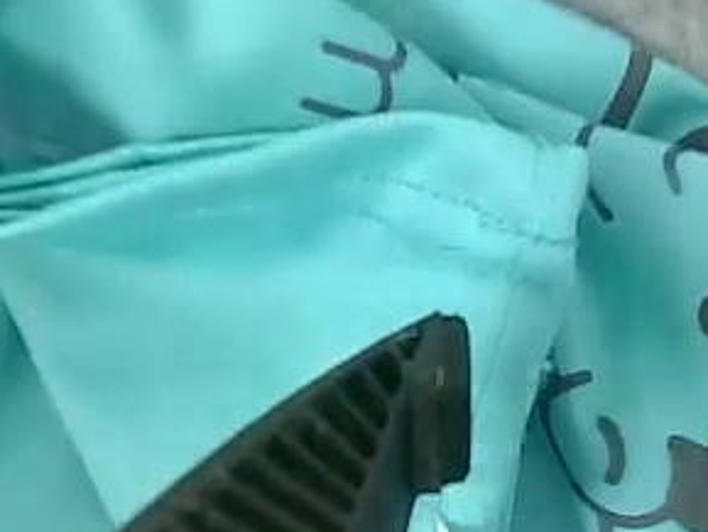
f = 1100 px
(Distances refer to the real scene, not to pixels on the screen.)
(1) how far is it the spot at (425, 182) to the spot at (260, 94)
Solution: roughly 1.1 in
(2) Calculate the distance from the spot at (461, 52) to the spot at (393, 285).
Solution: roughly 1.6 in
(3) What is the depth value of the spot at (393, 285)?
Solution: roughly 6.3 in
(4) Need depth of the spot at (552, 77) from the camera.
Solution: roughly 6.7 in
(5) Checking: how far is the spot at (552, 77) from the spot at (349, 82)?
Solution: roughly 1.3 in
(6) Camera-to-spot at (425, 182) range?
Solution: roughly 6.2 in
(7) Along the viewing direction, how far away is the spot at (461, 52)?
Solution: roughly 6.8 in
